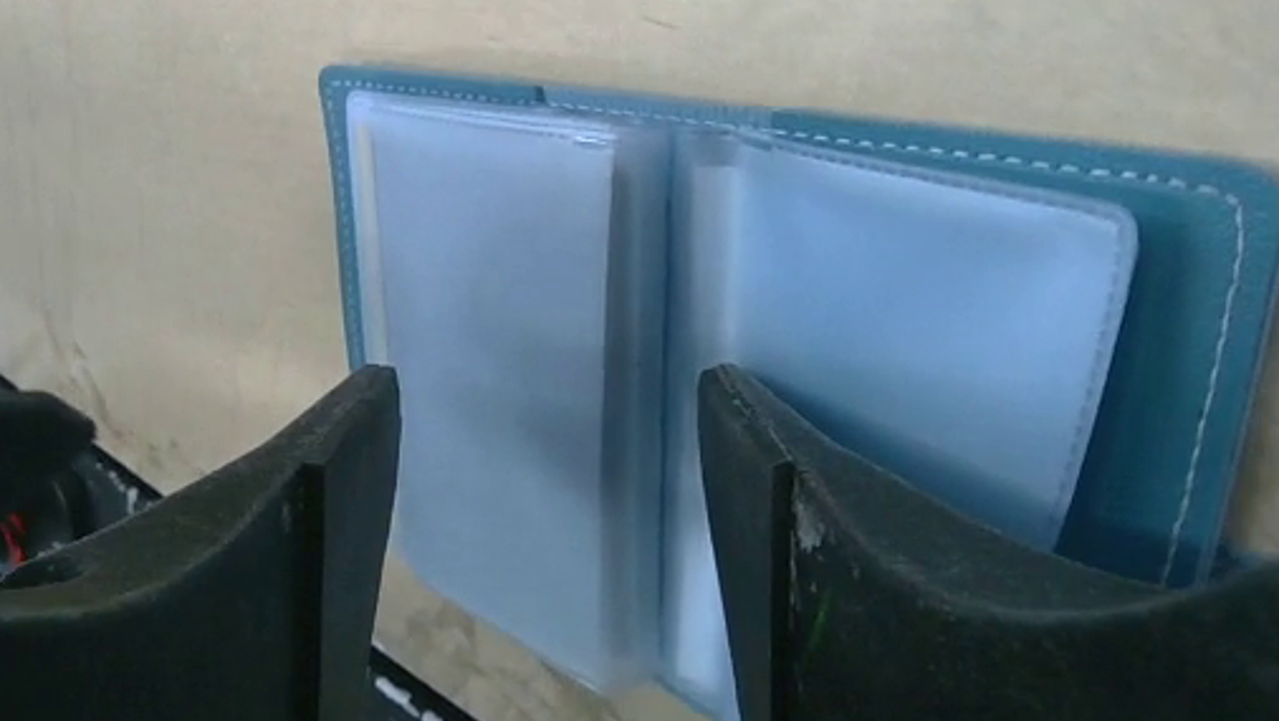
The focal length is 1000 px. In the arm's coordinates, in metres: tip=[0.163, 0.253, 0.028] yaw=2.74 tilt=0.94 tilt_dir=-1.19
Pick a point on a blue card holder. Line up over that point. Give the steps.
Blue card holder: at (1027, 320)
Going straight down, the gripper lands at: (578, 375)
Offset right in the image: about 0.063 m
Offset up in the image: about 0.021 m
Image right, in the arm's axes = (cos(yaw), sin(yaw)) = (cos(2.74), sin(2.74)) = (-0.920, 0.391)
Image up, in the arm's axes = (-sin(yaw), cos(yaw)) = (-0.391, -0.920)
Move = offset right * image right + offset up * image up = 0.063 * (-0.920, 0.391) + 0.021 * (-0.391, -0.920) = (-0.066, 0.005) m
Goal = tip + move = (0.163, 0.253) + (-0.066, 0.005) = (0.097, 0.258) m
Length of the move = sqrt((-0.066)^2 + 0.005^2) = 0.066 m
Already lined up (within 0.02 m)? 0.066 >= 0.02, so no
